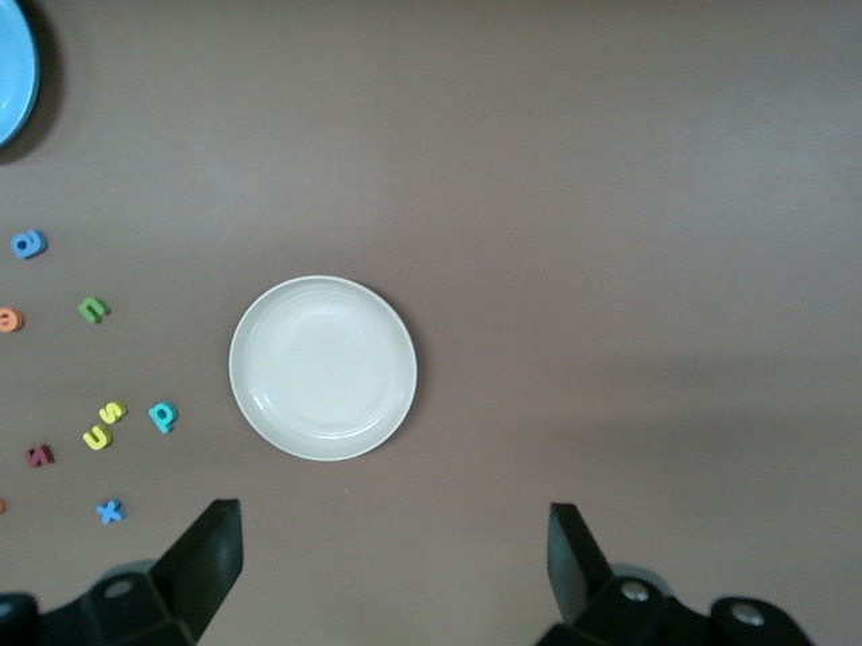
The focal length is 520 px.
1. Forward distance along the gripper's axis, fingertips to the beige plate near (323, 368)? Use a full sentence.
The along-axis distance from the fingertips to the beige plate near (323, 368) works out to 400 mm.
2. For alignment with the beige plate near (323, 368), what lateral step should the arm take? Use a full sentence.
Relative to the jaws, the side-to-side position of the beige plate near (323, 368) is 105 mm to the left.
